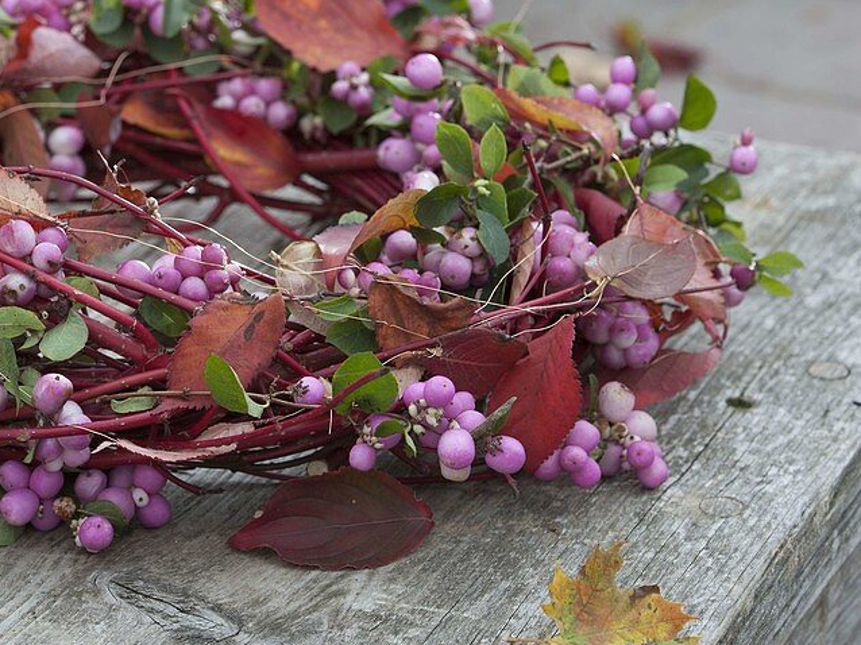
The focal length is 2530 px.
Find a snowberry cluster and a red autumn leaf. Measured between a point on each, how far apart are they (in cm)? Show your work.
Snowberry cluster: at (87, 491), depth ≈ 74.2 cm
Red autumn leaf: at (339, 521), depth ≈ 73.6 cm
Gap across the image ≈ 7.4 cm
Depth gap = 74.2 − 73.6 = 0.6 cm
Distance = √(gap across the image² + depth gap²) = √(7.4² + 0.6²) = 7.4 cm
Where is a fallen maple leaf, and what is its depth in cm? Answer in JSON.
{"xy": [612, 611], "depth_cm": 70.4}
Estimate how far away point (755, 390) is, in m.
0.824
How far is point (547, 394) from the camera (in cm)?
73.4
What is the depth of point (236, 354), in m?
0.724
